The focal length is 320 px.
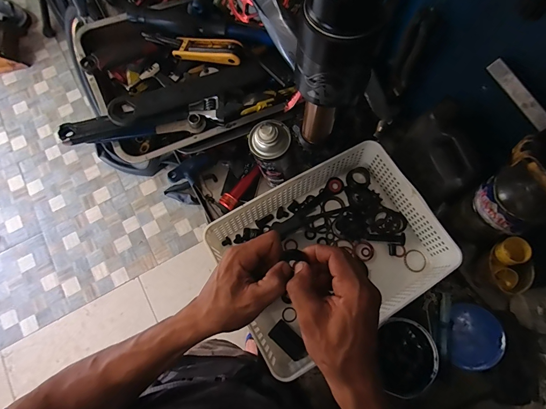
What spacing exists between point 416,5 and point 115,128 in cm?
50.3

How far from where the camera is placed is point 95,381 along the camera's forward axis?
343 millimetres

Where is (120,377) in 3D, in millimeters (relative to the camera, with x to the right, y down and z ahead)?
(-159, 181, 342)

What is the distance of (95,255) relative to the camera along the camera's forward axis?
151.6 cm

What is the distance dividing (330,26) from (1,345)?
1.847 m

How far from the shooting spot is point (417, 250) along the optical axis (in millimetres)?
545

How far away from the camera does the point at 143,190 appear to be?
1598mm

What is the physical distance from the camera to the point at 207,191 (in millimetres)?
634

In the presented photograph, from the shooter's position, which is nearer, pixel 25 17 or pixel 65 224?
pixel 65 224

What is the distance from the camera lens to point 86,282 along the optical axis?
147.8 centimetres

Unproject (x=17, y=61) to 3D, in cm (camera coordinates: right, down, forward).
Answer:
(-140.7, -79.4, 184.4)

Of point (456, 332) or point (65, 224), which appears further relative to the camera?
point (65, 224)

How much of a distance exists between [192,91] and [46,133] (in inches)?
62.17

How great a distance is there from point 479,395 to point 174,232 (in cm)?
130.7

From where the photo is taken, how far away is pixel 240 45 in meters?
0.567

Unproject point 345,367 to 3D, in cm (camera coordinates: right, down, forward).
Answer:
(6.5, 14.4, 27.7)

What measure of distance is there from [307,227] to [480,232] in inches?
10.43

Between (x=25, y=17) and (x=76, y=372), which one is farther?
(x=25, y=17)

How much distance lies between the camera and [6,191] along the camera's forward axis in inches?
64.27

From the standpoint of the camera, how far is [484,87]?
1.375ft

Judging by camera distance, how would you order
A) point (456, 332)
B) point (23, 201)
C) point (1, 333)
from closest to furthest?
point (456, 332) → point (1, 333) → point (23, 201)

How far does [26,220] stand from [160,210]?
63.9 centimetres

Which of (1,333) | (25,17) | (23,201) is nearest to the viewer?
(1,333)
